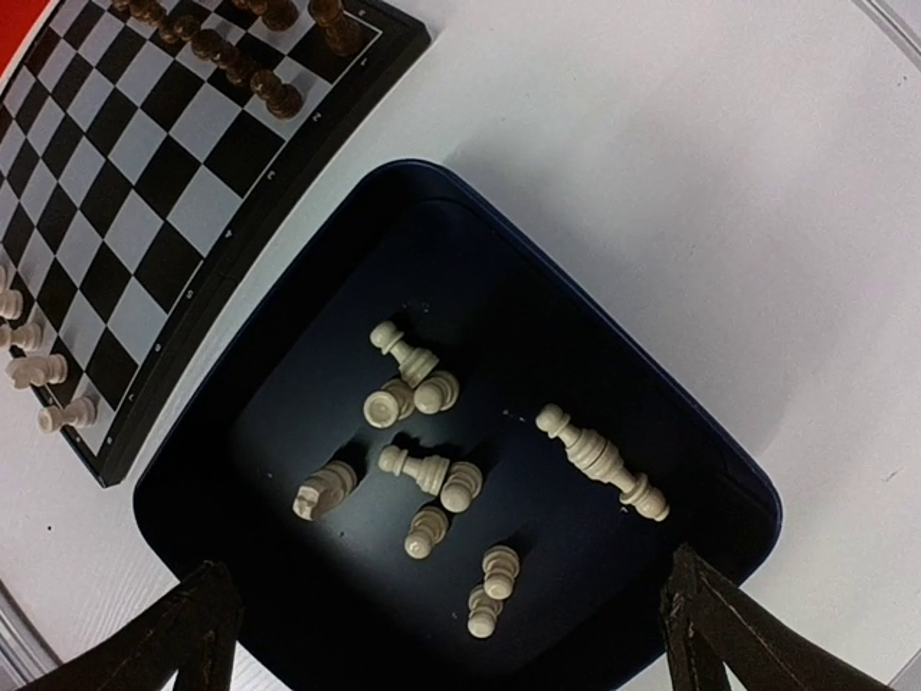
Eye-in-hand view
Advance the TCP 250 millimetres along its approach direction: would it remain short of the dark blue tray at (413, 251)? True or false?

false

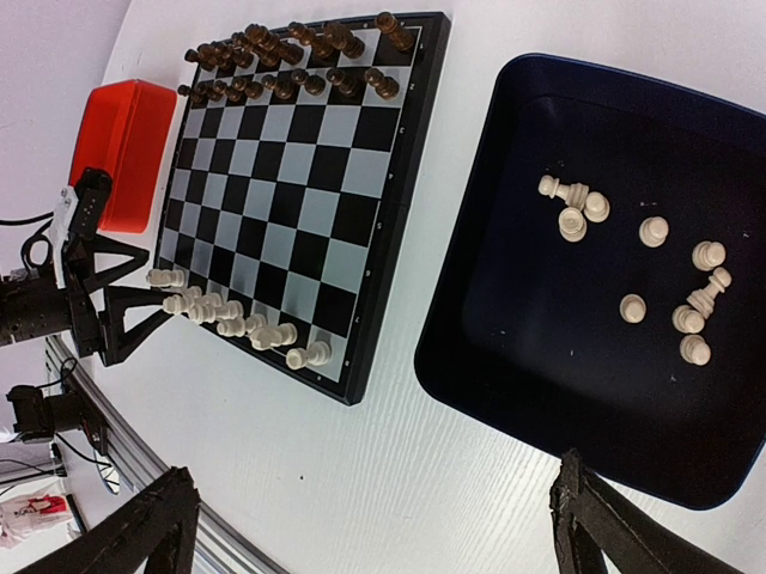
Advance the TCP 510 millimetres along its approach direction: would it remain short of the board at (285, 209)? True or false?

false

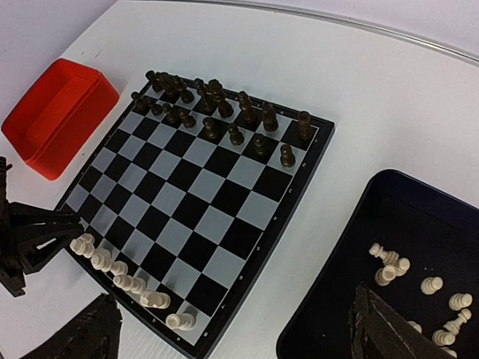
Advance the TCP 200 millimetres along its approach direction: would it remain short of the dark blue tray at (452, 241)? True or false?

false

